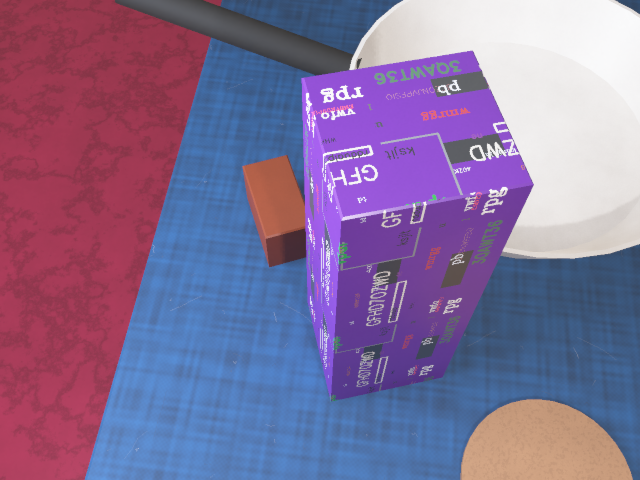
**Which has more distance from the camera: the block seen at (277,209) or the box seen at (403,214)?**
block

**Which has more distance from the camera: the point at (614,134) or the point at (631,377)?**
point at (614,134)

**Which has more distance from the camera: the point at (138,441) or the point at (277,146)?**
point at (277,146)

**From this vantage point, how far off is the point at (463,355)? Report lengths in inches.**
16.2

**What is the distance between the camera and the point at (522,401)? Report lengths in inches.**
15.5

